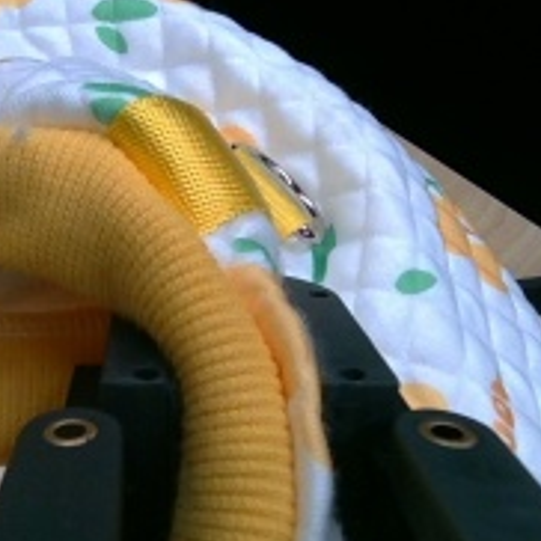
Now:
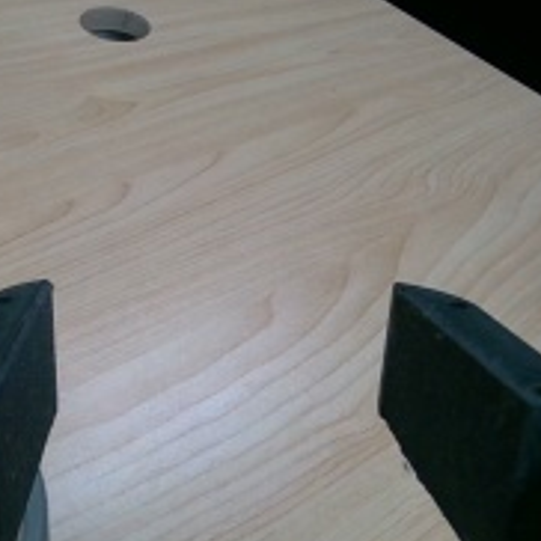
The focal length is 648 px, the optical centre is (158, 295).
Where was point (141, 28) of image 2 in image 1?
hidden
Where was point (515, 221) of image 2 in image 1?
hidden
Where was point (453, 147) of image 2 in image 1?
hidden
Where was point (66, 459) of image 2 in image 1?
out of view
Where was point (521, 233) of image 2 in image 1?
hidden
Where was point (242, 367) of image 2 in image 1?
hidden
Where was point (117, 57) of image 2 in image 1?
hidden
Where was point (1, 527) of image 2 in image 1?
on the gripper
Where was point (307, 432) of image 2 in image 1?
out of view
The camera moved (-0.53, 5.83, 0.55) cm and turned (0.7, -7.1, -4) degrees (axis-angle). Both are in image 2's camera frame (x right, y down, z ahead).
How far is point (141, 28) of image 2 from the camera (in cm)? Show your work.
Match in image 1: hidden, so can't triangulate
Estimated depth: about 45.1 cm
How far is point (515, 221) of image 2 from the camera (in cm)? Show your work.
Match in image 1: hidden, so can't triangulate
Estimated depth: about 36.6 cm
